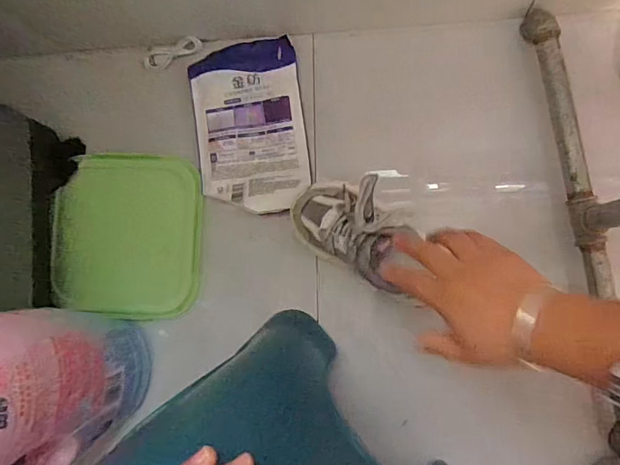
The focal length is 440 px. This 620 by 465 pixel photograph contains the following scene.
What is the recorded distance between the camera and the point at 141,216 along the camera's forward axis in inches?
21.81

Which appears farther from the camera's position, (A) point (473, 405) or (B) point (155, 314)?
(B) point (155, 314)

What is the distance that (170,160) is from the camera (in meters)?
0.557

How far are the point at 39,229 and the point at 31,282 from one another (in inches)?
2.39

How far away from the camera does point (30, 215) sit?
519 mm

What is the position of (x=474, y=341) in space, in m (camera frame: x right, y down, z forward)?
(0.128, 0.085, 0.331)

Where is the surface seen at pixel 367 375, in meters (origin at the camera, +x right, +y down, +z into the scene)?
(0.069, 0.168, 0.510)

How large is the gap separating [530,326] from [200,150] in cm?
42.3

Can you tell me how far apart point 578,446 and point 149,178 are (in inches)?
22.91

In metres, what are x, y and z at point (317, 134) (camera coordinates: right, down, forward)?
(0.011, -0.122, 0.547)

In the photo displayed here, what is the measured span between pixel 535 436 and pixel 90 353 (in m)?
0.486

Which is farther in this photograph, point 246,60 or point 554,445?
point 246,60

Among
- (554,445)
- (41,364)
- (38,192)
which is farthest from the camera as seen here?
(38,192)

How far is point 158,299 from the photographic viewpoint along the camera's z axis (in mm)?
551

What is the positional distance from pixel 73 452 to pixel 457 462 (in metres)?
0.402

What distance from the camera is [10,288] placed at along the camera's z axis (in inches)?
19.11

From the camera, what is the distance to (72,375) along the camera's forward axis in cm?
42.7

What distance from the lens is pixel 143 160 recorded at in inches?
21.79

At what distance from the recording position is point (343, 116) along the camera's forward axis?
1.808 feet

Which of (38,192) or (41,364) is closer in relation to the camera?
(41,364)

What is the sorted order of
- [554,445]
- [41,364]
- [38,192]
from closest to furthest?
[41,364] < [554,445] < [38,192]

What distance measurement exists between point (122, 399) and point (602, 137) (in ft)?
2.062

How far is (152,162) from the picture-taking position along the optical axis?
0.554 m
